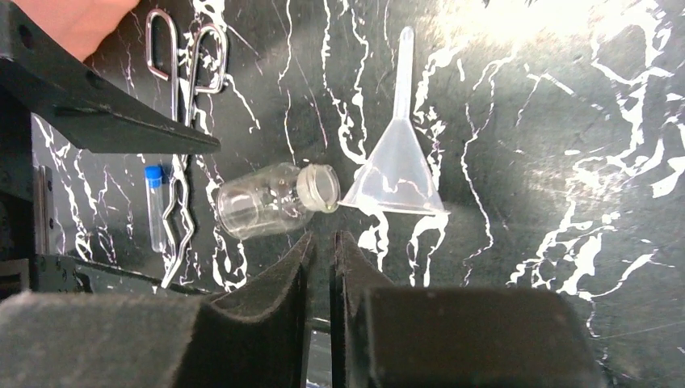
Hit the blue-capped test tube from its left side, as seen in the image: would it move toward the picture's middle?
Yes.

In a mirrored copy of this image, which would be further left, the blue-capped test tube or the funnel?
The funnel.

